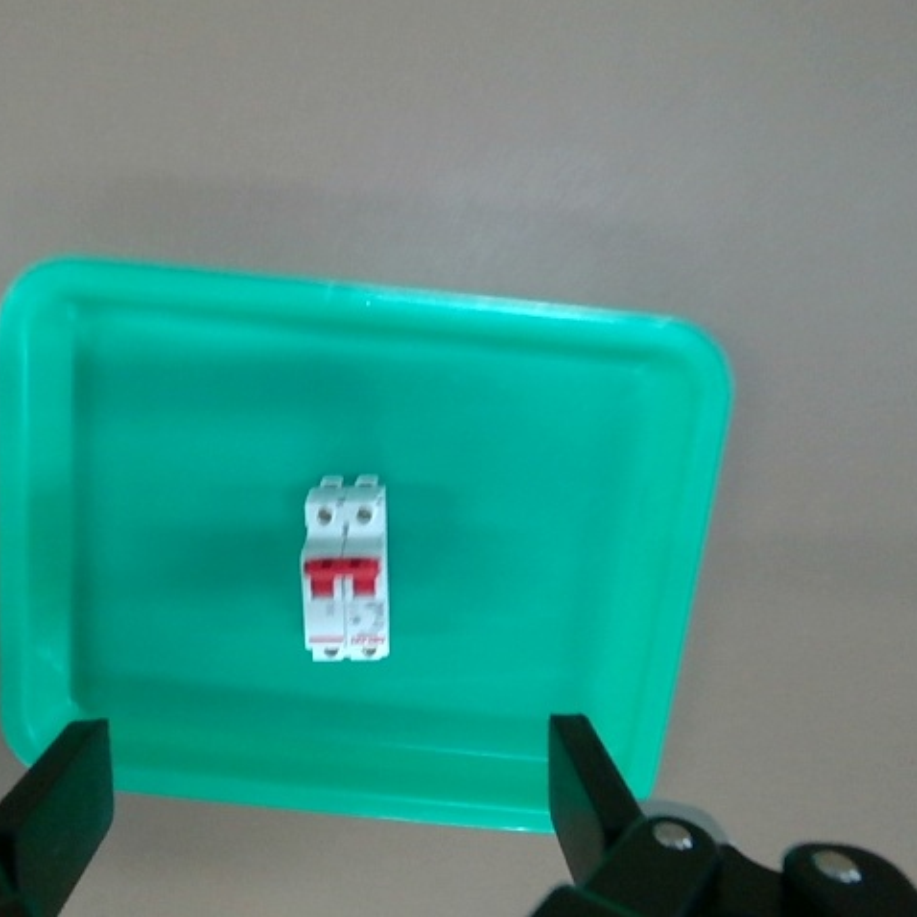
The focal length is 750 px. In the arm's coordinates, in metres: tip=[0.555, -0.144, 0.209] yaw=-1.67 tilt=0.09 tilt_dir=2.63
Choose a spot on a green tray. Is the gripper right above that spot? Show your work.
Green tray: pixel (541, 438)
Spot straight below the gripper: (363, 520)
Error right in the picture ≈ 0.085 m
Error up in the picture ≈ 0.030 m
Picture right, in the arm's axes = (cos(yaw), sin(yaw)) = (cos(-1.67), sin(-1.67)) = (-0.099, -0.995)
Picture up, in the arm's axes = (-sin(yaw), cos(yaw)) = (0.995, -0.099)
Move = error right · picture right + error up · picture up = 0.085 · (-0.099, -0.995) + 0.030 · (0.995, -0.099) = (0.021, -0.088) m
Goal = tip + move = (0.555, -0.144) + (0.021, -0.088) = (0.576, -0.232) m
Length of the move = √(0.021² + (-0.088)²) = 0.090 m
Lined up (within 0.02 m)? 0.090 ≥ 0.02, so no
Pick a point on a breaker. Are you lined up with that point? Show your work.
Breaker: pixel (346, 609)
Spot straight below the gripper: (363, 520)
Error right in the picture ≈ -0.007 m
Error up in the picture ≈ -0.033 m
Picture right, in the arm's axes = (cos(yaw), sin(yaw)) = (cos(-1.67), sin(-1.67)) = (-0.099, -0.995)
Picture up, in the arm's axes = (-sin(yaw), cos(yaw)) = (0.995, -0.099)
Move = error right · picture right + error up · picture up = -0.007 · (-0.099, -0.995) + (-0.033) · (0.995, -0.099) = (-0.032, 0.010) m
Goal = tip + move = (0.555, -0.144) + (-0.032, 0.010) = (0.523, -0.134) m
Length of the move = √((-0.032)² + 0.010²) = 0.034 m
Lined up (within 0.02 m)? 0.034 ≥ 0.02, so no
